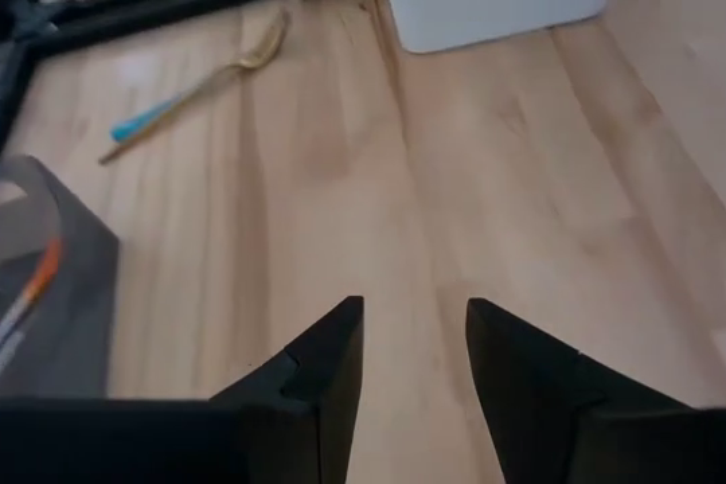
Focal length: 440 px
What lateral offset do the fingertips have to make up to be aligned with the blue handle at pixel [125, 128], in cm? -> 25cm to the left
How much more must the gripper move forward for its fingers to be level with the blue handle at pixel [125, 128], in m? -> 0.32m
